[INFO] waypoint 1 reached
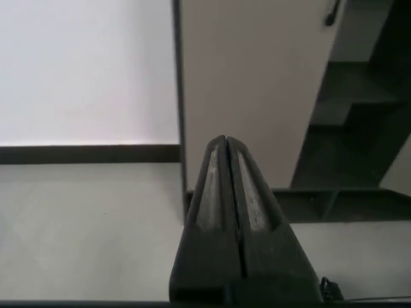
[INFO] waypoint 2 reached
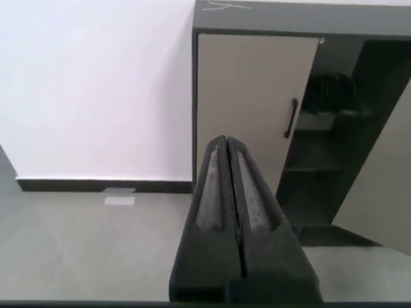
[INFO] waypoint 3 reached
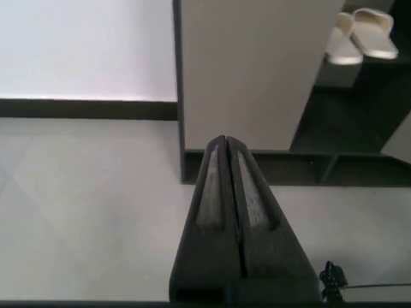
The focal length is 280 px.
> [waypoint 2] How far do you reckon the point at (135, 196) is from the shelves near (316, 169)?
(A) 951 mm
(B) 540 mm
B
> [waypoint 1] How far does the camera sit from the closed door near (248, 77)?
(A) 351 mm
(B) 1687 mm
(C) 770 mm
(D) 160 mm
A
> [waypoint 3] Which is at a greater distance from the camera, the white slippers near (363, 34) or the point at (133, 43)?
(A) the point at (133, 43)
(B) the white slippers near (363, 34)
A
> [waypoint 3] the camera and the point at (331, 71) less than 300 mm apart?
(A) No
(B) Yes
A
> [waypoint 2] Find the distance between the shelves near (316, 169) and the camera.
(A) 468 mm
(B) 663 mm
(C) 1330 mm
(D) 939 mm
B
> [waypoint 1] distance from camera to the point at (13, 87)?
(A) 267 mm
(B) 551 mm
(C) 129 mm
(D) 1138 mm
B
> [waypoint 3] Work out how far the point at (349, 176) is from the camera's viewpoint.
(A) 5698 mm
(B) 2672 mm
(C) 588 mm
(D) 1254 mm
C
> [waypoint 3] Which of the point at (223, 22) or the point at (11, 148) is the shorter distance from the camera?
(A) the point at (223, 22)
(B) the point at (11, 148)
A
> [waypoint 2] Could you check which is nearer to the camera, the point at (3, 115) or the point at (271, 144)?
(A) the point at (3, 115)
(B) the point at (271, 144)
B
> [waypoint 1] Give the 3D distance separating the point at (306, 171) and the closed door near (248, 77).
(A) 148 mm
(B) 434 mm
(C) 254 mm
C
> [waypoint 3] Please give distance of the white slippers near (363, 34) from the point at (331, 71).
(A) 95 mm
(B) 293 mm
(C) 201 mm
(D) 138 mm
D
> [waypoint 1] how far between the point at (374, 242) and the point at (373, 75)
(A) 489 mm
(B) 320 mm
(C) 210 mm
B
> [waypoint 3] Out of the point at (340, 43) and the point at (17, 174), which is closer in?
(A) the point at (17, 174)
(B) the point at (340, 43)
B
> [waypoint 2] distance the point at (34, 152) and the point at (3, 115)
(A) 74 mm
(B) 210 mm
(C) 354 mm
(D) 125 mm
D
